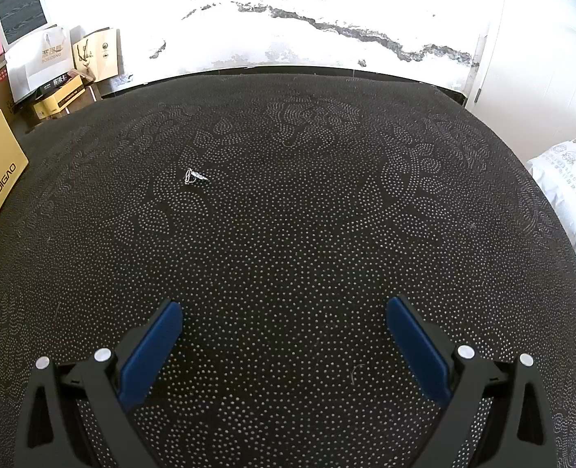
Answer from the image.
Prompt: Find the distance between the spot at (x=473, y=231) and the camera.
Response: 14.0 centimetres

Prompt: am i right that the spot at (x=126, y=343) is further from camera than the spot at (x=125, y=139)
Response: no

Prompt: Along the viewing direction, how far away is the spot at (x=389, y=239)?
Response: 13.7 centimetres

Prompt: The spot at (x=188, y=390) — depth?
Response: 9.0 centimetres

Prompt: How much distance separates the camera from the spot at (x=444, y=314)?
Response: 11.0 centimetres

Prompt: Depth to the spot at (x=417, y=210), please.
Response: 15.0 centimetres

